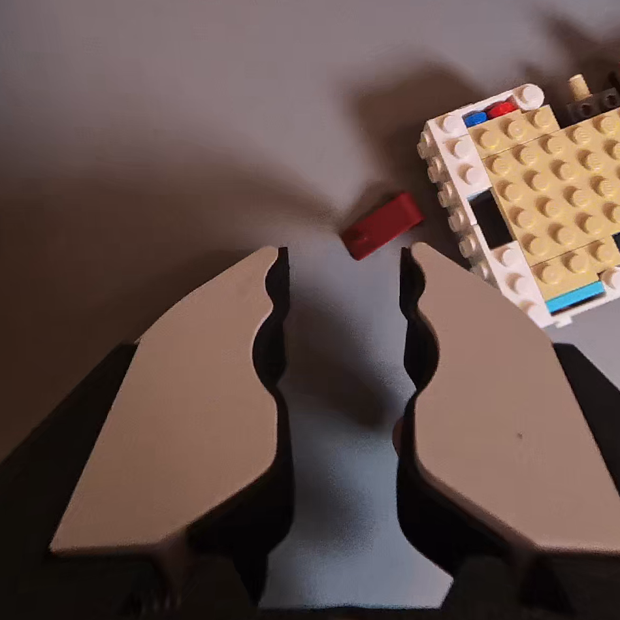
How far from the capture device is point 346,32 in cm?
16.6

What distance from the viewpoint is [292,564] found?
153mm

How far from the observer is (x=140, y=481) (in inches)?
2.87

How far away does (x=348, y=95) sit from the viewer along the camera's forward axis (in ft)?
0.539

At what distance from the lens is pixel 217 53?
169 millimetres

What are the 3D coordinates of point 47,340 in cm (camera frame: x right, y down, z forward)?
(-7.8, 0.8, 16.5)

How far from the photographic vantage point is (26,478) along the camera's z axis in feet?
0.244

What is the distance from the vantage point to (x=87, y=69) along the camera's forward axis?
17.2 cm

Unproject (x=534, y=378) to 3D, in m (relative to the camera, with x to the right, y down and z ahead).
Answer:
(0.037, 0.011, 0.085)

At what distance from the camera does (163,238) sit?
0.165m

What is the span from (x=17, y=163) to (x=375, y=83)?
0.116m

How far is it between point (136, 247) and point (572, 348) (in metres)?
0.127

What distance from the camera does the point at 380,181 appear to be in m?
0.161

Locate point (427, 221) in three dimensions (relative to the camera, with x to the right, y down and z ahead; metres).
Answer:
(0.037, -0.028, 0.159)
